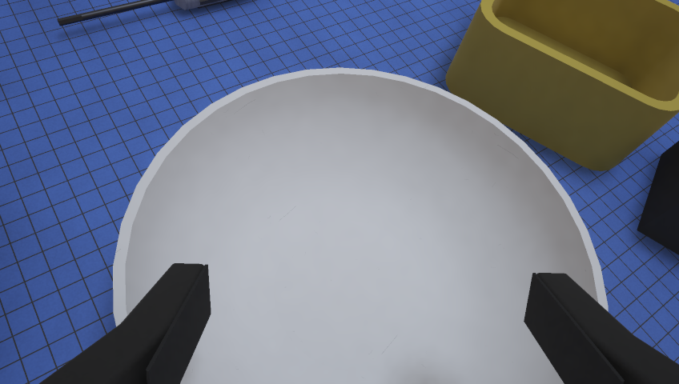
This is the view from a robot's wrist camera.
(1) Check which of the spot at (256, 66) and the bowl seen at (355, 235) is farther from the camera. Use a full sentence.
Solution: Depth comparison of the spot at (256, 66) and the bowl seen at (355, 235): the farther is the spot at (256, 66).
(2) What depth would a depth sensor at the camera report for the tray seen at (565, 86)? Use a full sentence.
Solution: Looking through the camera, the tray seen at (565, 86) is about 20.1 centimetres away.
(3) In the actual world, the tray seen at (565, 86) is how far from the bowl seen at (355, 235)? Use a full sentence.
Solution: The 3D distance between the tray seen at (565, 86) and the bowl seen at (355, 235) comes to 11.0 centimetres.
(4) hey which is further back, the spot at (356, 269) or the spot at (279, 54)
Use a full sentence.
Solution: Of the spot at (356, 269) and the spot at (279, 54), the camera is farther from the spot at (279, 54).
